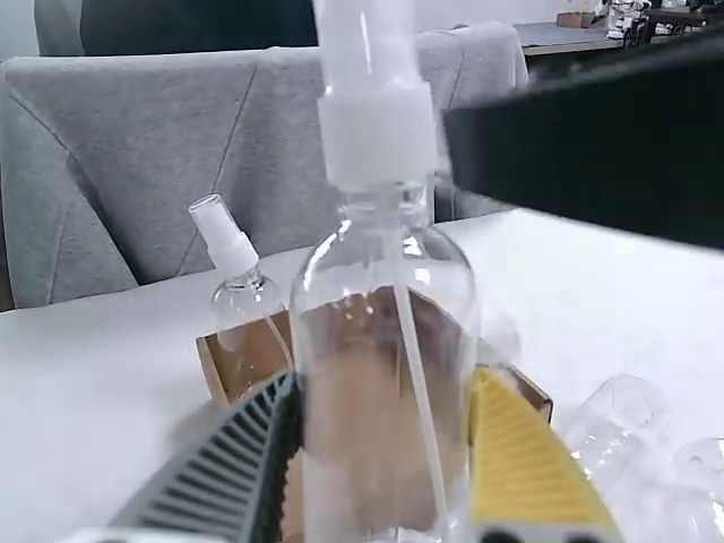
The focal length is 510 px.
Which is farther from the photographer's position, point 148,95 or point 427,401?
point 148,95

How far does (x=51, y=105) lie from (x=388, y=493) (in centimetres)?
45.1

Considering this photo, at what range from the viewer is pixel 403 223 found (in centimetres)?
9.4

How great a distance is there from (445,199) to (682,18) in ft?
5.057

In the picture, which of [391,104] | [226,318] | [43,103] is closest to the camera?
[391,104]

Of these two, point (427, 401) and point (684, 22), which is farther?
point (684, 22)

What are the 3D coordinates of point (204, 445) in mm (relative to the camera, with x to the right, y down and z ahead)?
(-29, 31, 93)

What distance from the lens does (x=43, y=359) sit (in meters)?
0.427

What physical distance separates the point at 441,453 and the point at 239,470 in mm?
42

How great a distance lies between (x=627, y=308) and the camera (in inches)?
16.58

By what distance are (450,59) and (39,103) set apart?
0.361 meters

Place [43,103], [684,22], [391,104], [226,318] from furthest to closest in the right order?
1. [684,22]
2. [43,103]
3. [226,318]
4. [391,104]

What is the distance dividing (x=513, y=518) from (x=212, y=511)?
0.150 ft

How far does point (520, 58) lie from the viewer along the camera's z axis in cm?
49.2

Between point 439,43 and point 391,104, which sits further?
point 439,43

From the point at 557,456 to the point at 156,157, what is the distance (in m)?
0.463

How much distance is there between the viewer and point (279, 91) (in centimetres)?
45.1

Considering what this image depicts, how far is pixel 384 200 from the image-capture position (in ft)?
0.302

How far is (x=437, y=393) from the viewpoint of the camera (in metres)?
0.102

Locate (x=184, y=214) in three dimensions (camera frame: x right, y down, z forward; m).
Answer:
(-0.179, -0.059, 0.513)

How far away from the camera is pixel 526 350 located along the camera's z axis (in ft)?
1.269

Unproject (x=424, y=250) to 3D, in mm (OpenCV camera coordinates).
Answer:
(12, -4, 96)

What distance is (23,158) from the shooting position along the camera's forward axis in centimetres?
43.9
